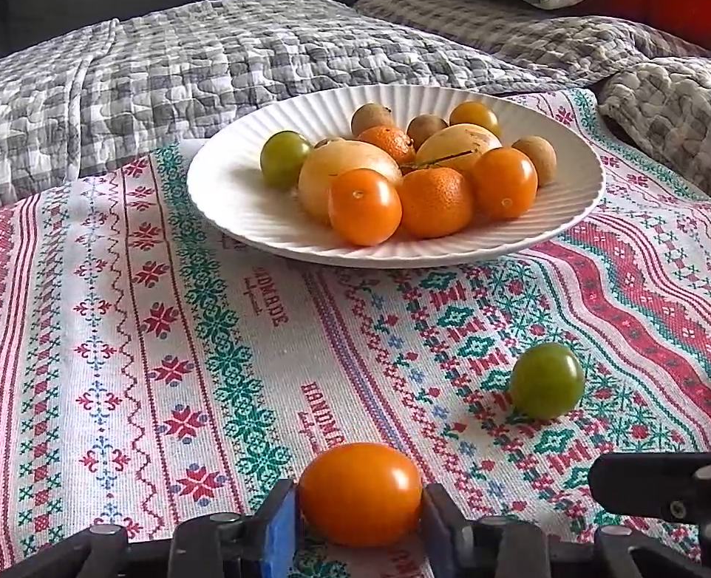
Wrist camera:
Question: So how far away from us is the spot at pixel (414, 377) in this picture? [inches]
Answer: Roughly 8.0 in.

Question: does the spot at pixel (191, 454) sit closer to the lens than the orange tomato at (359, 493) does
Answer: No.

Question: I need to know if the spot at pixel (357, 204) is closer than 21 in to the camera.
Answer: Yes.

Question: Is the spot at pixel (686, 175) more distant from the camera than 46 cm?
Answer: No.

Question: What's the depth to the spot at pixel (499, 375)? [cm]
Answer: Roughly 20.3 cm.

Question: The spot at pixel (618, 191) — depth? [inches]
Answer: Roughly 12.5 in.

